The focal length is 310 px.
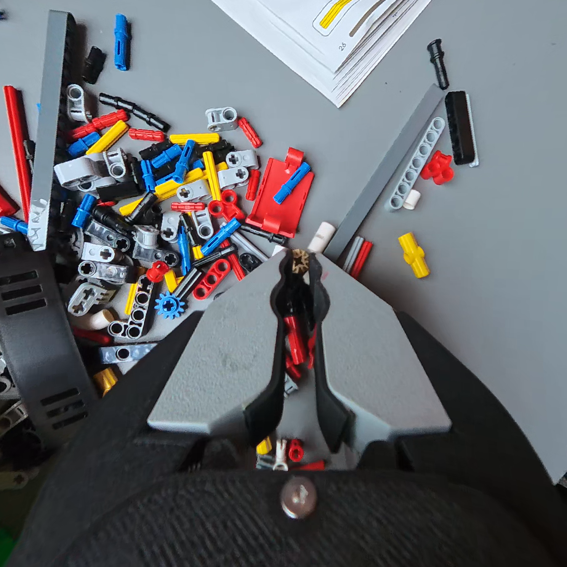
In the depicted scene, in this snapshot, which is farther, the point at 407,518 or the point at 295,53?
the point at 295,53

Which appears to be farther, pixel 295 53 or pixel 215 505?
pixel 295 53

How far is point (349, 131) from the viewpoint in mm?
162

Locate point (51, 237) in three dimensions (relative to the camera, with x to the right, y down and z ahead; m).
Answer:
(-0.101, -0.021, 0.143)

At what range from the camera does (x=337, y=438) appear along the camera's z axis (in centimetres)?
7.5

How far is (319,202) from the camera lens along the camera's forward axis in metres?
0.161

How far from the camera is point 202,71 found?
158 mm

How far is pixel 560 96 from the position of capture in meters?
0.168

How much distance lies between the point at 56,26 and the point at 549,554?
0.234 metres

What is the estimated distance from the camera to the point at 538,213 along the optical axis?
0.167 m

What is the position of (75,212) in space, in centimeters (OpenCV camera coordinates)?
(-9.4, -3.3, 14.9)

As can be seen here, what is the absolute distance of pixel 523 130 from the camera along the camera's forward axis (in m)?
0.167

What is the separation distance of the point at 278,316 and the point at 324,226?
73 mm

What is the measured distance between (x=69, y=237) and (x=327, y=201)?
126 millimetres

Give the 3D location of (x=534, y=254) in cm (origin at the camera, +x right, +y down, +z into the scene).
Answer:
(14.6, -1.7, 16.7)

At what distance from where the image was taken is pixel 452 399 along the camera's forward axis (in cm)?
6.7

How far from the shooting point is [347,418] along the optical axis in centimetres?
6.8

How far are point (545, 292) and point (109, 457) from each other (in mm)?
216

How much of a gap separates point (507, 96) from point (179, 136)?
18.2 cm

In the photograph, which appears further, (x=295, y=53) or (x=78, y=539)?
(x=295, y=53)

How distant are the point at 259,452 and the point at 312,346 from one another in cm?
5.8
